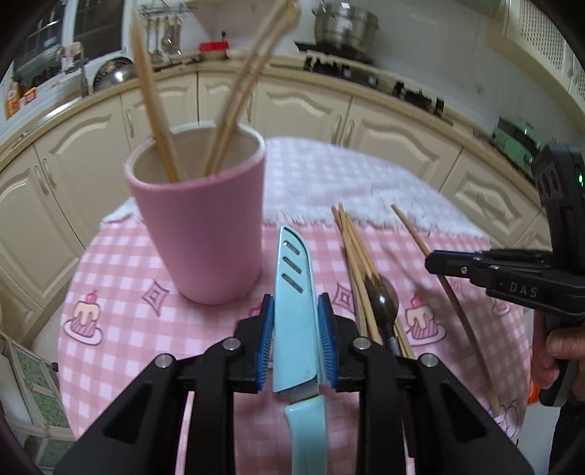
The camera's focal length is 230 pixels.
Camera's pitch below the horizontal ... 48 deg
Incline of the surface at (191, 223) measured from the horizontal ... 89 deg
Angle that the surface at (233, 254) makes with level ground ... 88 deg
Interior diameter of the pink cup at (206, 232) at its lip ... 0.074 m
